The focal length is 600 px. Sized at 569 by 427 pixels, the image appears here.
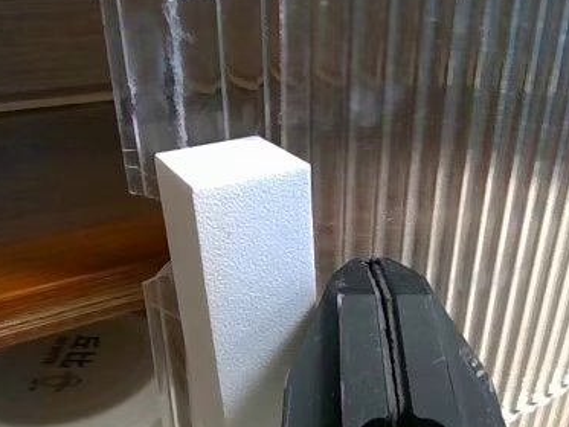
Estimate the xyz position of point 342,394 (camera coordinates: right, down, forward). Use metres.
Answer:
(0.007, 0.021, 0.070)

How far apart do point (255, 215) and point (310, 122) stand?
3.7 centimetres

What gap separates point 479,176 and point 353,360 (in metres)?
0.091

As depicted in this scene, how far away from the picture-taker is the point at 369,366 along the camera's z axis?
7.5cm

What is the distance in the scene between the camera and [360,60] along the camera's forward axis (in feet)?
0.407

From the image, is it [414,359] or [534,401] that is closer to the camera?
[414,359]

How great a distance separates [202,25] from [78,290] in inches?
2.55

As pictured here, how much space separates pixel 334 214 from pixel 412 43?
1.58 inches

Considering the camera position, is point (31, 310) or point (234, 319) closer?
point (234, 319)

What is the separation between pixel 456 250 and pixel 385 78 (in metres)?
0.053

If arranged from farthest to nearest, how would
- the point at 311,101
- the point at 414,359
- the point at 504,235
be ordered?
the point at 504,235, the point at 311,101, the point at 414,359

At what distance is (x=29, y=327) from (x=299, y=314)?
0.233ft

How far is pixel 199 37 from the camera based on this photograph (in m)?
0.114

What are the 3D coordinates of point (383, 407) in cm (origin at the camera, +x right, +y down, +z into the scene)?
(1.1, 2.3, 6.8)

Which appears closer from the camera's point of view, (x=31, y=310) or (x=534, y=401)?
(x=31, y=310)

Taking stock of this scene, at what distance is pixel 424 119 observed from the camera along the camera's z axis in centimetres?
13.8

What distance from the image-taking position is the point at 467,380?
7.3 cm

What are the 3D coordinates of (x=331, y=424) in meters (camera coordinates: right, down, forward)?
(0.005, 0.024, 0.068)

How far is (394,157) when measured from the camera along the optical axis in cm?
13.6

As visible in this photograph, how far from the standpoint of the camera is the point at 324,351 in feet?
0.274

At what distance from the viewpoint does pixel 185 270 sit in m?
0.098

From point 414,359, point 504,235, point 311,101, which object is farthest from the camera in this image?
point 504,235

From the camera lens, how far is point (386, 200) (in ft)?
0.456
